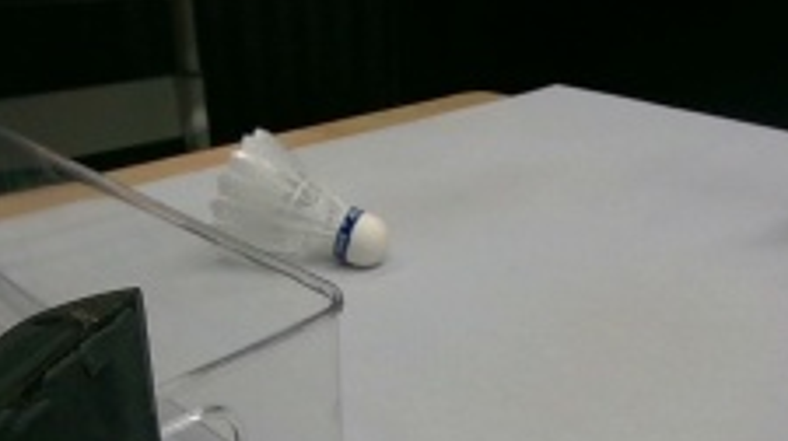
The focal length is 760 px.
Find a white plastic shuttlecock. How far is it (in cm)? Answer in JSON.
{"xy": [278, 211], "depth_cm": 35.5}
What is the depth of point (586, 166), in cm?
52.8
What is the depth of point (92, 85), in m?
2.006
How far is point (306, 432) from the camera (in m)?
0.175
